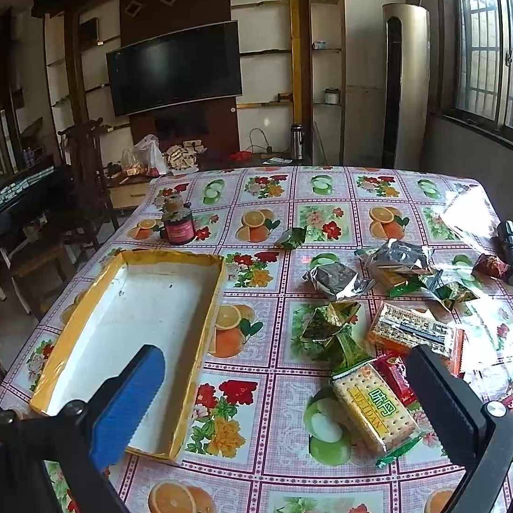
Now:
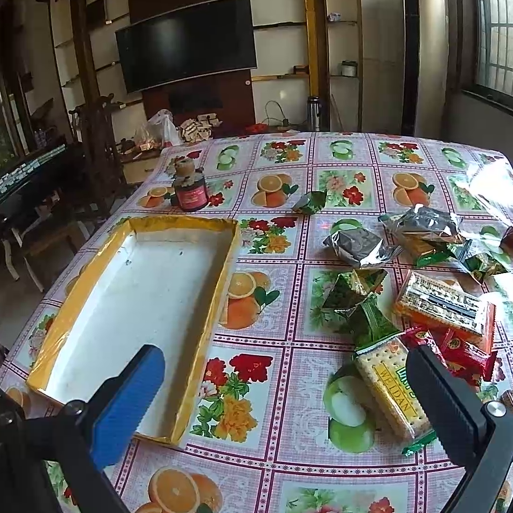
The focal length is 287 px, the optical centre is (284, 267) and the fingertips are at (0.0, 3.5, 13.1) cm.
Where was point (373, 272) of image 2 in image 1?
[348, 305]
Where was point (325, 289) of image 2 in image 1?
[305, 321]
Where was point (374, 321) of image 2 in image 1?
[348, 349]
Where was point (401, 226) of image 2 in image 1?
[375, 260]
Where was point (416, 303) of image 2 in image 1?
[388, 332]
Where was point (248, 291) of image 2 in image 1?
[234, 322]
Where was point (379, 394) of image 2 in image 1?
[354, 413]
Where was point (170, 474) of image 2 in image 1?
[168, 487]
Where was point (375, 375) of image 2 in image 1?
[349, 397]
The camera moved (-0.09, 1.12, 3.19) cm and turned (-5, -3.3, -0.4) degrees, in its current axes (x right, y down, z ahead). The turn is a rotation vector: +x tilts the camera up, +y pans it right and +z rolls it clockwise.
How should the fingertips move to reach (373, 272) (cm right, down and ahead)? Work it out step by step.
Same point in image 1: (348, 305)
Lens distortion: small
With the camera's turn undone = (348, 305) rotated by (5, 3.3, 0.4) degrees = (365, 281)
Shift in y = 281 - 272 = 9 px, too small to triangulate
Depth by eye ≈ 28.8 cm
Right of the camera ≈ 9.3 cm
Down from the camera ≈ 0.5 cm
Offset = (right, down, depth) - fingertips = (9.3, 0.5, 28.8) - (0.0, 3.5, 13.1) = (9.3, -3.0, 15.7) cm
Between the fingers? no
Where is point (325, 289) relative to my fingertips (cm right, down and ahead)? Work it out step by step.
Same point in image 1: (305, 321)
Lens distortion: small
With the camera's turn undone = (305, 321) rotated by (5, 3.3, 0.4) degrees = (321, 296)
Shift in y = 296 - 289 = 7 px, too small to triangulate
Depth by eye ≈ 32.2 cm
Right of the camera ≈ 4.7 cm
Down from the camera ≈ 2.6 cm
Offset = (right, down, depth) - fingertips = (4.7, 2.6, 32.2) - (0.0, 3.5, 13.1) = (4.7, -0.9, 19.1) cm
Between the fingers? no
